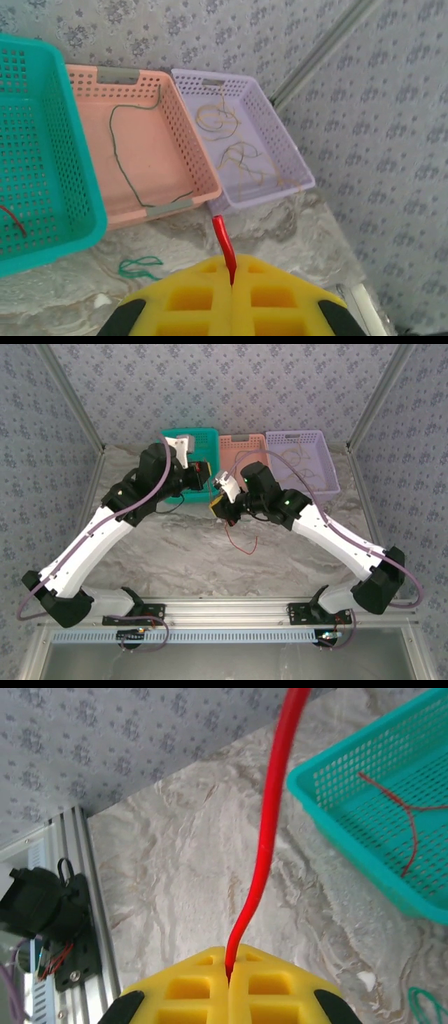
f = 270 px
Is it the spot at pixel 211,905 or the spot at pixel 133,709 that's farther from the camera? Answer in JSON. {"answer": "spot at pixel 133,709"}
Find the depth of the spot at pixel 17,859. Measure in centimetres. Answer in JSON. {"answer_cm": 59.1}
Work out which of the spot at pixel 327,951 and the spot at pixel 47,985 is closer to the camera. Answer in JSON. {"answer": "spot at pixel 327,951"}
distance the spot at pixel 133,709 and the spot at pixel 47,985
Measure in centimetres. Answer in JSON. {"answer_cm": 51.8}
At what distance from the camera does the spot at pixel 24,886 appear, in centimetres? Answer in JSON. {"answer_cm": 33.7}
